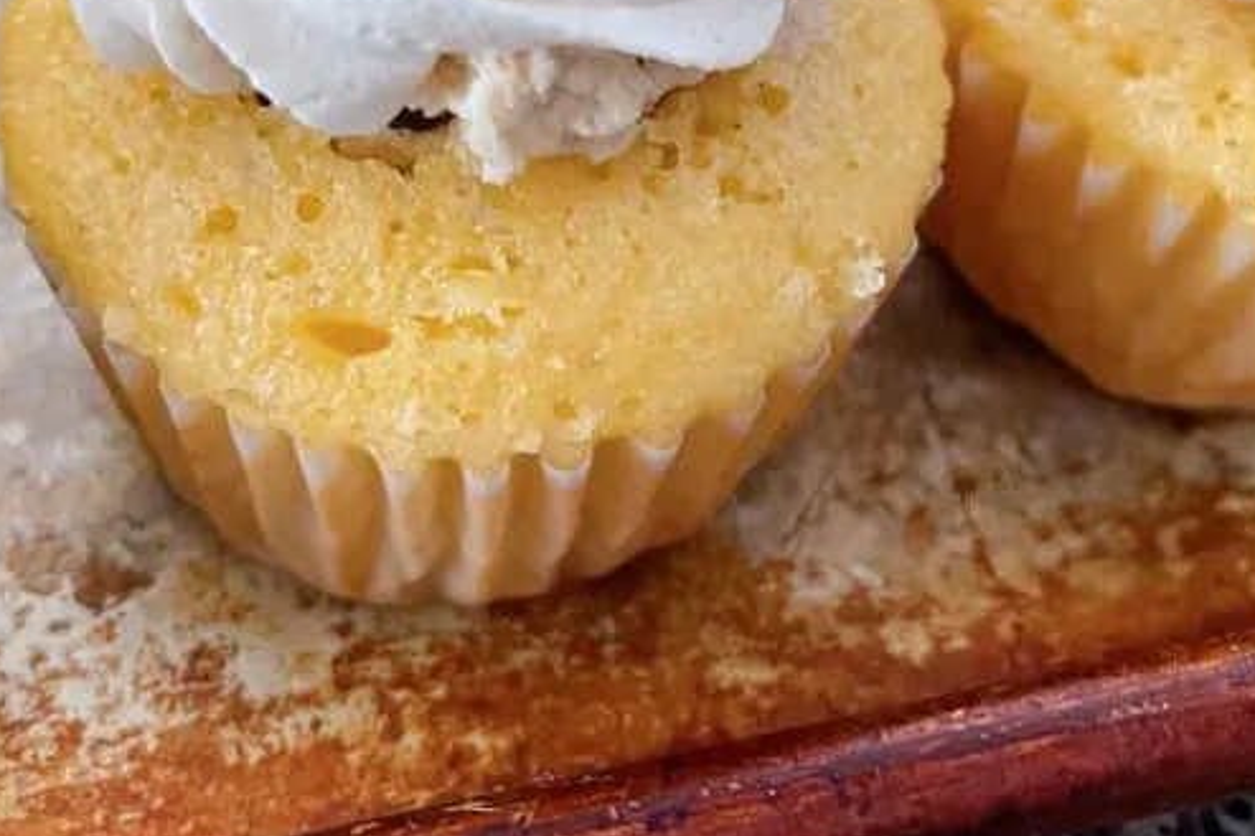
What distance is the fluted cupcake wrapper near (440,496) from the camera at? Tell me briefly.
The camera is 9.9 in from the fluted cupcake wrapper near (440,496).
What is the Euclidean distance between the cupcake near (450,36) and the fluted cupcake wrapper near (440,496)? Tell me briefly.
About 1.4 in, straight-line.
